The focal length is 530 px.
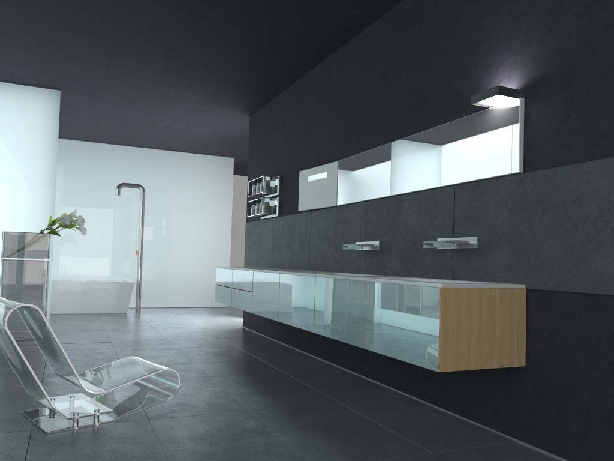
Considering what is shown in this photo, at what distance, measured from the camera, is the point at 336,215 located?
248 inches

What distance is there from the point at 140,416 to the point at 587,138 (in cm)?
363

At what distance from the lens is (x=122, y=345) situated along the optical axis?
7.15 meters

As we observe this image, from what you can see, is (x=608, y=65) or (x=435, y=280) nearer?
(x=608, y=65)

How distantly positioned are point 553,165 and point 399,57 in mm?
2293

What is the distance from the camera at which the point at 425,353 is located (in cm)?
347

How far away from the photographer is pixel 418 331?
11.6 ft

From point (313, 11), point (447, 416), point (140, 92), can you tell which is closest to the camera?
point (447, 416)

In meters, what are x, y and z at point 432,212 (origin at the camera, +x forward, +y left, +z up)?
(4.64, -1.09, 0.26)

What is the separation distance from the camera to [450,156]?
4.42 meters

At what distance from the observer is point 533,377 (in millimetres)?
3587

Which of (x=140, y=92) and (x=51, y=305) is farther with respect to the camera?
(x=51, y=305)

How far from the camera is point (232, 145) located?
39.7 feet

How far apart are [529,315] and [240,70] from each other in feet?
17.2

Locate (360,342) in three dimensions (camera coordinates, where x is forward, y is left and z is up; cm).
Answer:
(424, -42, -80)

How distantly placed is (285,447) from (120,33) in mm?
5098

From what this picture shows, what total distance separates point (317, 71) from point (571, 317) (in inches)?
190

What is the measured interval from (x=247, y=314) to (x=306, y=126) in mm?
3608

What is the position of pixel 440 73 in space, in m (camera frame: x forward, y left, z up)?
(4.64, -1.17, 1.47)

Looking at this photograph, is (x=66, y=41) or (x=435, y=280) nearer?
(x=435, y=280)

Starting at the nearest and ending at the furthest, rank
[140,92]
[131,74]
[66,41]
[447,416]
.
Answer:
[447,416], [66,41], [131,74], [140,92]

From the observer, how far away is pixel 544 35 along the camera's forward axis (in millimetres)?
3627

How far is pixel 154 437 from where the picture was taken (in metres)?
3.53
